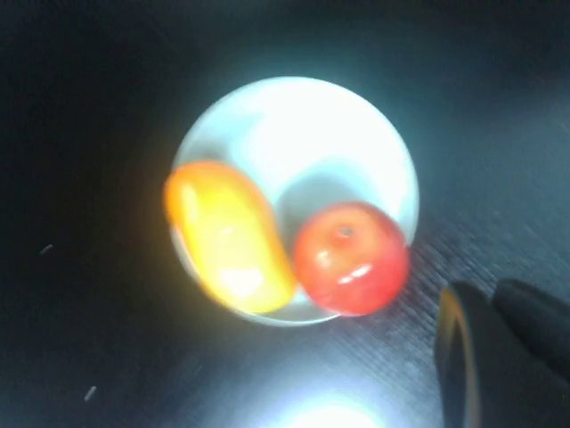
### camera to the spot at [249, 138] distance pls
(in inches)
15.5

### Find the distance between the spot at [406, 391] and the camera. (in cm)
38.8

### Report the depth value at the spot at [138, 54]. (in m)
0.393

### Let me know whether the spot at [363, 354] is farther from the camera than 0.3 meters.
Yep.

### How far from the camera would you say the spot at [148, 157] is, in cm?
38.3

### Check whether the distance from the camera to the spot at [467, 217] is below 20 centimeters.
Nope.

